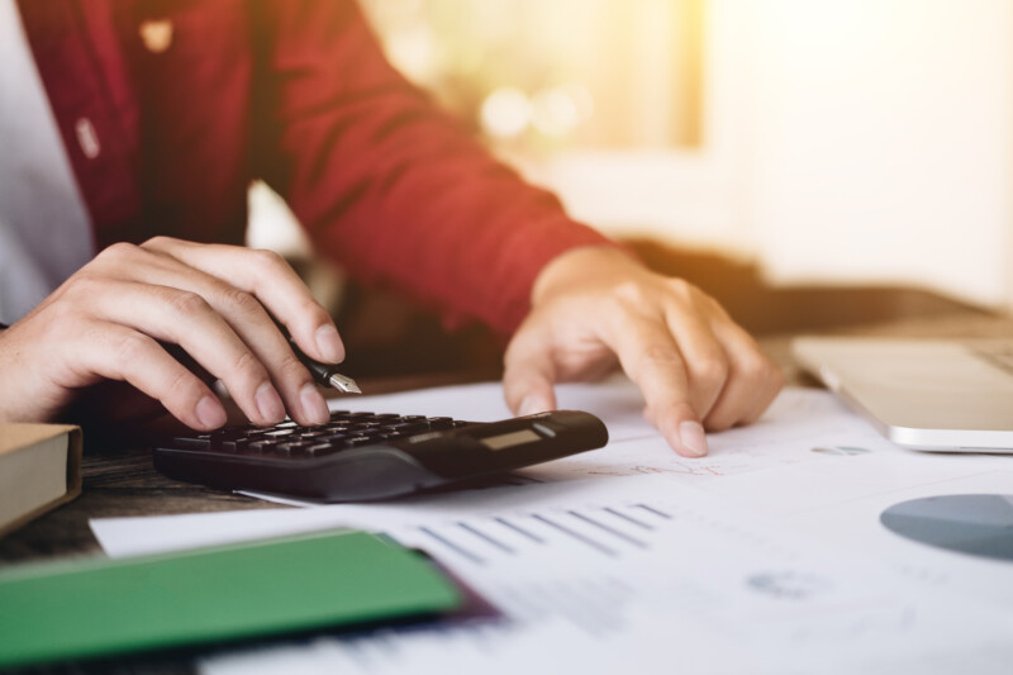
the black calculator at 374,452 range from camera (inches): 17.7
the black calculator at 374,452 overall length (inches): 6.0
